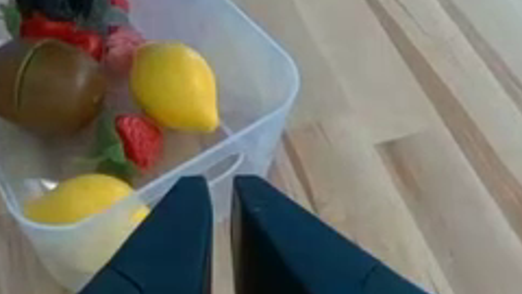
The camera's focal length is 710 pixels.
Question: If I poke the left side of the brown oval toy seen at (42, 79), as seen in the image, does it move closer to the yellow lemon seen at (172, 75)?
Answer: yes

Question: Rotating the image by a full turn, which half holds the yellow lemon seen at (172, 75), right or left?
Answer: left

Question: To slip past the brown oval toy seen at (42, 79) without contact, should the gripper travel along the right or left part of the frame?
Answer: right

